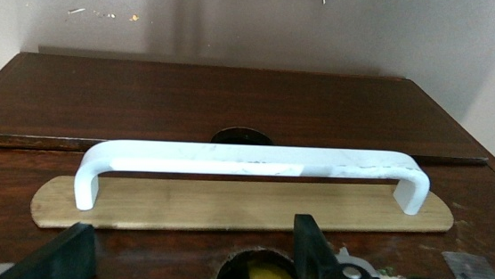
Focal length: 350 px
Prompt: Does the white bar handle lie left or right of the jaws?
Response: left

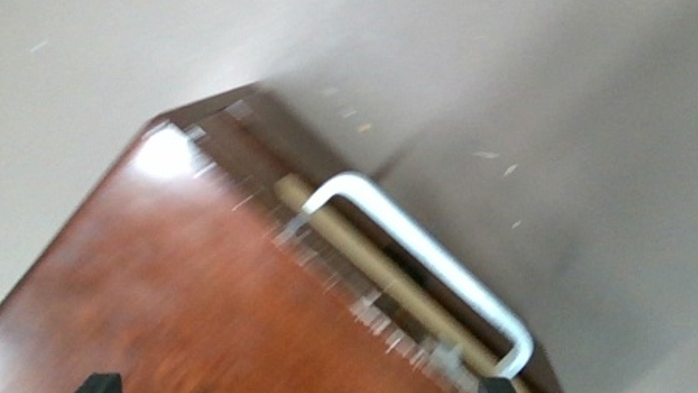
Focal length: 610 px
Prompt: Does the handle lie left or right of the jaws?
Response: right

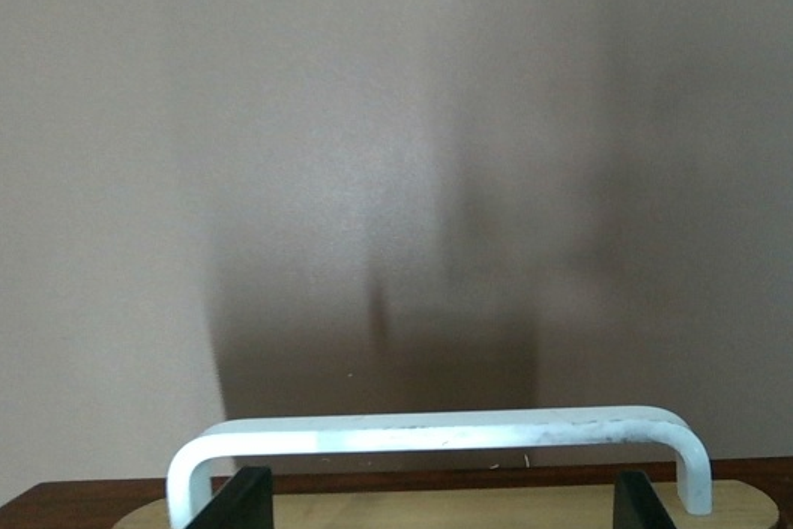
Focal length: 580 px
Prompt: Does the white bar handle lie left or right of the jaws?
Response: right

